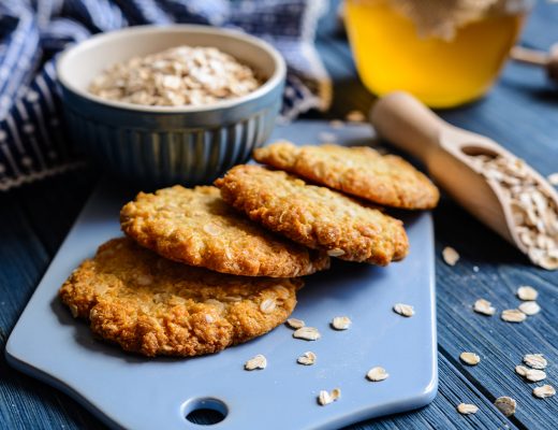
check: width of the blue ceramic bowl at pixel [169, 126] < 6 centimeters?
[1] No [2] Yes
1
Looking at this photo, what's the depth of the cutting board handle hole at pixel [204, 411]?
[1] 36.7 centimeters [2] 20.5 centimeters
1
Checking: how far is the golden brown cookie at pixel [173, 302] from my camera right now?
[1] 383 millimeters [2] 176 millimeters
1
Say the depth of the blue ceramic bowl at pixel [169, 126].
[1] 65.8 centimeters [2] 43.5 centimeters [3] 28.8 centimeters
2
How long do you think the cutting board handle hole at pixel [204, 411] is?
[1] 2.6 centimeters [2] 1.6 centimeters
2
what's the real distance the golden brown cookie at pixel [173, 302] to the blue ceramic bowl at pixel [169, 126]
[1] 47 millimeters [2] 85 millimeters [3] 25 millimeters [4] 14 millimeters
2
